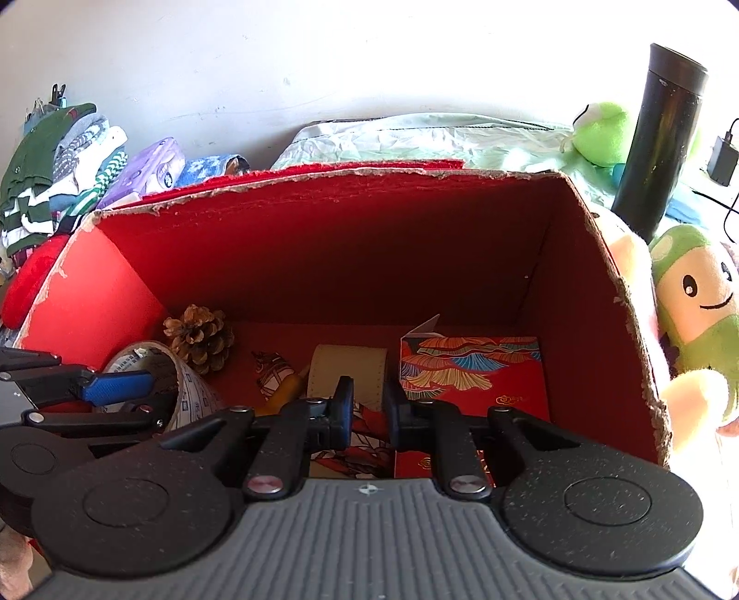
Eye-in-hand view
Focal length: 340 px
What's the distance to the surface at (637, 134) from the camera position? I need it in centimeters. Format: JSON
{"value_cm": 21.7}
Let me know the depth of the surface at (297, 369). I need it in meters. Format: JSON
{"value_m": 0.235}
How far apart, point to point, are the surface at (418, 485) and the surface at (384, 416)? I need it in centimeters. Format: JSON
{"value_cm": 12.6}
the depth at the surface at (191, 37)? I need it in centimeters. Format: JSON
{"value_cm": 38.9}
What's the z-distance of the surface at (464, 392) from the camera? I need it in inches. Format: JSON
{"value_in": 6.6}
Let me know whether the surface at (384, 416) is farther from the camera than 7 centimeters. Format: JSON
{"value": true}
